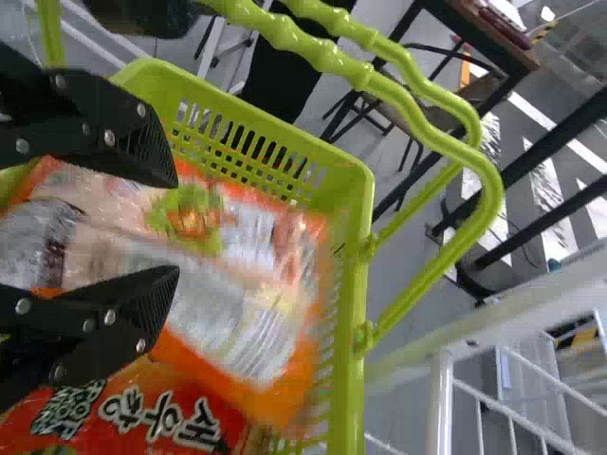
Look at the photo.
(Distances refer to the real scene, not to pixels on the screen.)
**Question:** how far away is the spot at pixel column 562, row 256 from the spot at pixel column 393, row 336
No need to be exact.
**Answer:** 1.8 metres.

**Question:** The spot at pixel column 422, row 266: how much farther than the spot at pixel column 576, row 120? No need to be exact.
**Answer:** 0.4 metres.

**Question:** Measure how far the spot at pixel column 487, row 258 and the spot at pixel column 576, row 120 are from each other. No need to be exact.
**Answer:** 0.8 metres.

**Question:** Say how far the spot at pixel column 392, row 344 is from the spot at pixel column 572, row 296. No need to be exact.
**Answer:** 1.5 metres.

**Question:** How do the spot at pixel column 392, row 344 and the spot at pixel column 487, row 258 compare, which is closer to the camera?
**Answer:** The spot at pixel column 392, row 344.

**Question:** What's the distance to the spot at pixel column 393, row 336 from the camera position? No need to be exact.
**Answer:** 1.6 metres.

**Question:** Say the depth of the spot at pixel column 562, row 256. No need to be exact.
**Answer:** 2.6 metres.

